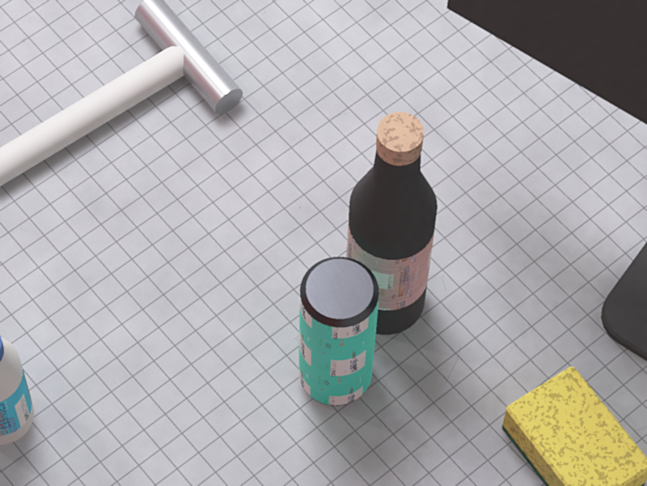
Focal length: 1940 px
**Question:** Camera distance of the can @ <337, 330>? [meters] Answer in a sentence.
**Answer:** The depth is 1.29 m.

**Question:** does point <400, 223> sit further than 0.94 m away from the lens
Return a boolean.
**Answer:** True

**Question:** What is the distance between point <227, 47> and the can @ <337, 330>, measured point to point? [meters] Tell me briefly.
**Answer:** 0.35 m

